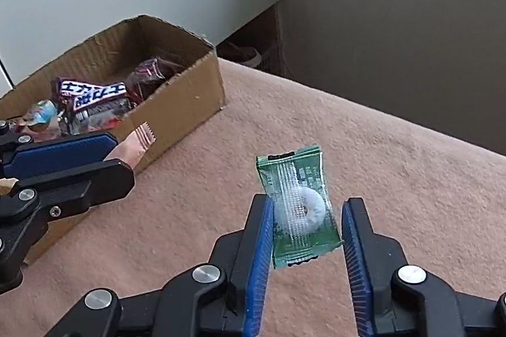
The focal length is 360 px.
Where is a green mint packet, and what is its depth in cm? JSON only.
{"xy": [293, 178], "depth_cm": 13.1}
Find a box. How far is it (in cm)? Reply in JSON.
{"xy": [191, 97], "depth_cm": 29.9}
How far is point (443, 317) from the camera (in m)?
0.06
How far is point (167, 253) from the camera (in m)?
0.23
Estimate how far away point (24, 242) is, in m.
0.09
